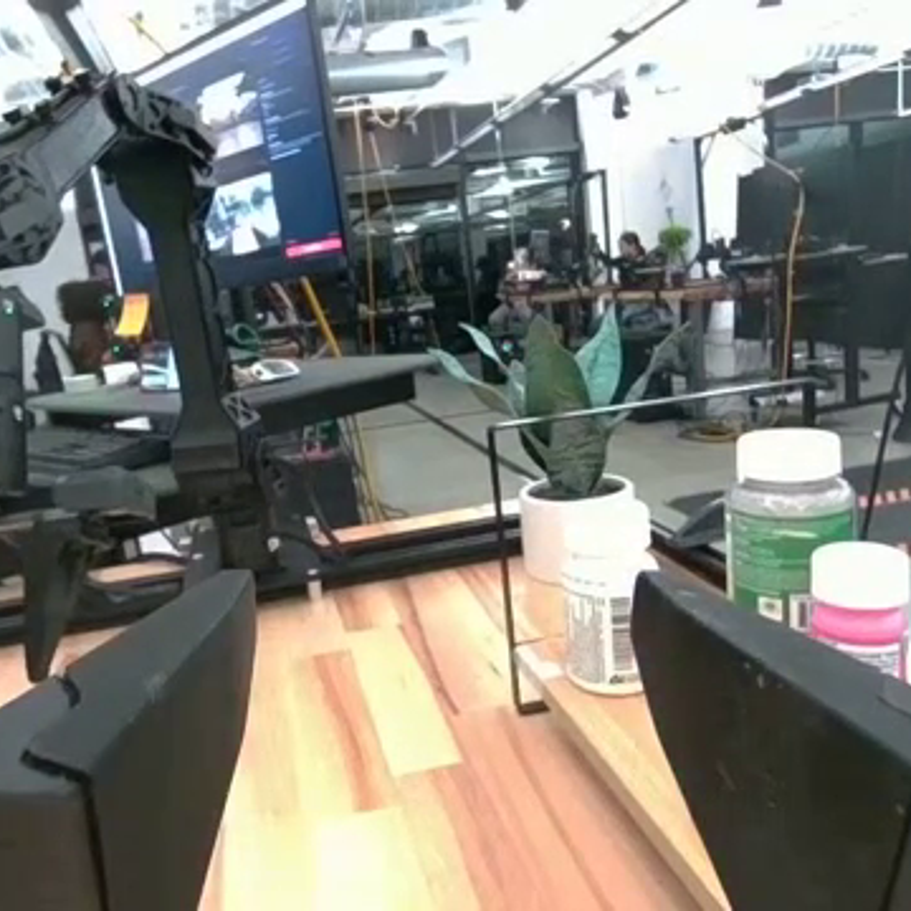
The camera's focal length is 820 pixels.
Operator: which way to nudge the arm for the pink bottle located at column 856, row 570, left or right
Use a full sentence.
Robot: For alignment with the pink bottle located at column 856, row 570, the direction of travel is right.
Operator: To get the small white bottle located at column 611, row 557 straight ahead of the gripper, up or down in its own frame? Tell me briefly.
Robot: It's down in the gripper's frame.
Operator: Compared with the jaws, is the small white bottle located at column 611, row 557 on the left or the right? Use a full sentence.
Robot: The small white bottle located at column 611, row 557 is positioned to the gripper's right.
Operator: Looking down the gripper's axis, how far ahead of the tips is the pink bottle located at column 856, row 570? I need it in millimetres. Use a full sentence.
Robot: The pink bottle located at column 856, row 570 lies ahead of the gripper tips, along the gripper axis, by 216 millimeters.
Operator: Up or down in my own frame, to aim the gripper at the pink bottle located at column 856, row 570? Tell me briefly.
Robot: The gripper should go down.
